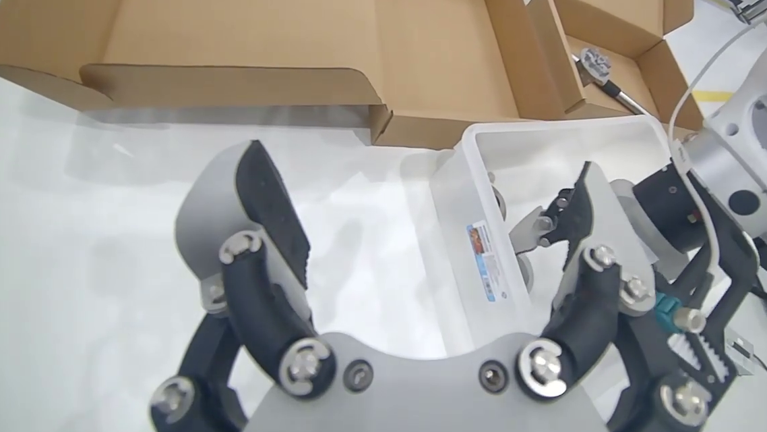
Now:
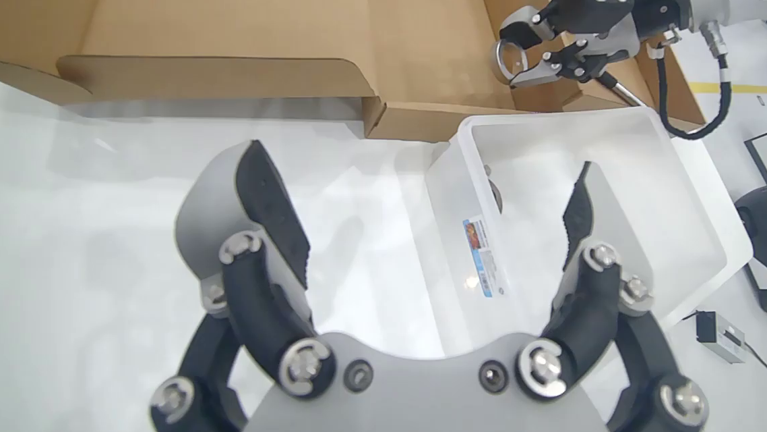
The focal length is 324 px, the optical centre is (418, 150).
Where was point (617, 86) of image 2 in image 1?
[621, 94]
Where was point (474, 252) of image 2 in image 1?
[477, 257]
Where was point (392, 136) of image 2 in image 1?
[398, 143]
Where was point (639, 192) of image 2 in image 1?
hidden
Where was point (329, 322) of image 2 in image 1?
[331, 325]
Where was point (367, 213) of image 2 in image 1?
[373, 218]
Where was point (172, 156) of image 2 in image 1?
[186, 160]
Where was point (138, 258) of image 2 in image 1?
[152, 258]
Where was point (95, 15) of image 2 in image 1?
[115, 25]
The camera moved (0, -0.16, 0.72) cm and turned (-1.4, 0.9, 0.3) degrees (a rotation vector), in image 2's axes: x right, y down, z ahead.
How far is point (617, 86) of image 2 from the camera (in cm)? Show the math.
In image 1: (621, 94)
Lens distortion: small
With the camera's turn undone = (621, 94) rotated by (1.4, -0.9, -0.3) degrees = (615, 85)
Shift in x = 615 - 617 = -2 px, too small to triangulate
Depth by eye ≈ 54.0 cm
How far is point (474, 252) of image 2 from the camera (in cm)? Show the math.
In image 1: (477, 257)
Lens distortion: small
With the camera's turn undone = (477, 257) rotated by (1.4, -0.9, -0.3) degrees = (472, 248)
Shift in y = 248 - 252 = -4 px, too small to triangulate
Depth by eye ≈ 25.3 cm
